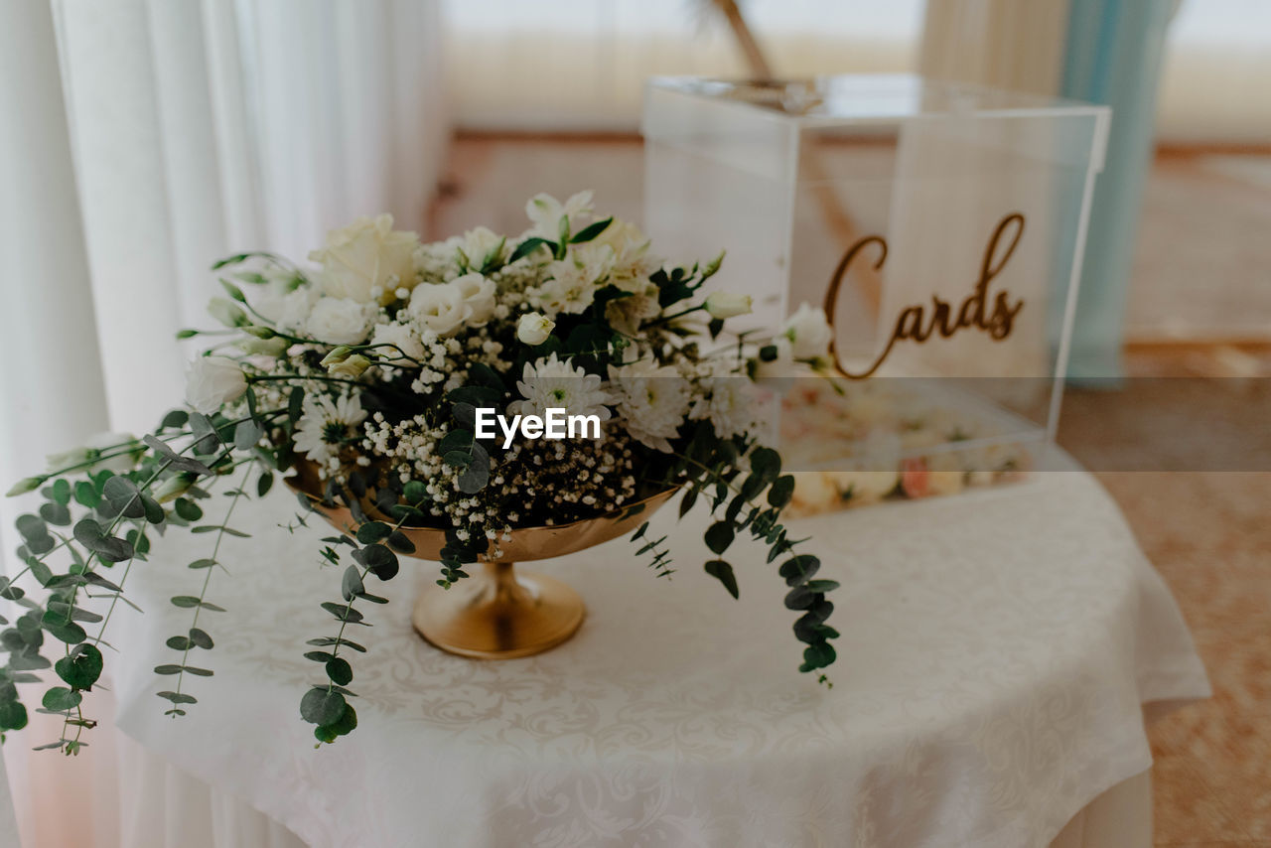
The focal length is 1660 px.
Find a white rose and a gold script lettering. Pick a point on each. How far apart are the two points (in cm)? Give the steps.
White rose: pixel (367, 259), depth ≈ 106.4 cm
Gold script lettering: pixel (939, 307), depth ≈ 139.2 cm
Gap across the image ≈ 42.8 cm
Depth gap = 139.2 - 106.4 = 32.8 cm
Straight-line distance = sqrt(gap across the image^2 + depth gap^2) = sqrt(42.8^2 + 32.8^2) = 53.9 cm
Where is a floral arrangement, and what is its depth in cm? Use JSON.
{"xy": [420, 440], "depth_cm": 100.4}
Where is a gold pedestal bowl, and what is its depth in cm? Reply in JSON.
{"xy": [495, 585], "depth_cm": 116.5}
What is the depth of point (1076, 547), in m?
1.306
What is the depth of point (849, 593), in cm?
124.5
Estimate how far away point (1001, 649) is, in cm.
116.0
